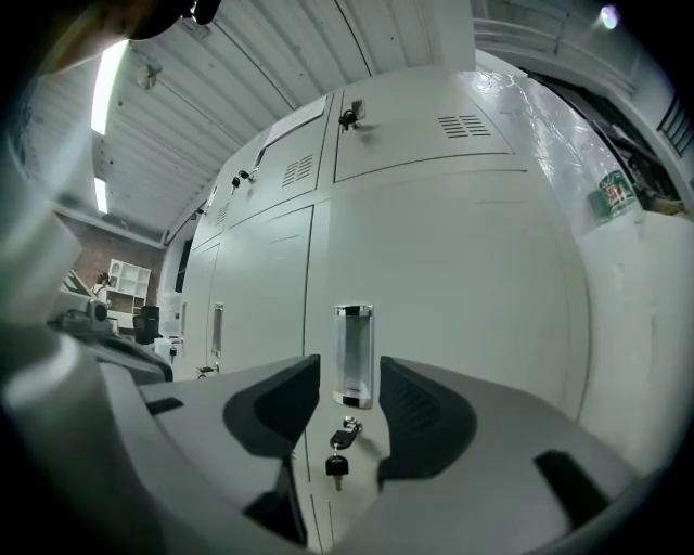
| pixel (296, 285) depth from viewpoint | 8.2 inches |
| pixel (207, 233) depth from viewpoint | 15.9 inches |
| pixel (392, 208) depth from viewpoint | 7.0 inches |
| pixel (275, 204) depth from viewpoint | 10.7 inches |
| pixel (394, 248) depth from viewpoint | 6.6 inches |
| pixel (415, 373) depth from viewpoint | 2.8 inches |
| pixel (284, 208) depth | 10.1 inches |
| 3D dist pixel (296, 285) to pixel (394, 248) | 5.1 inches |
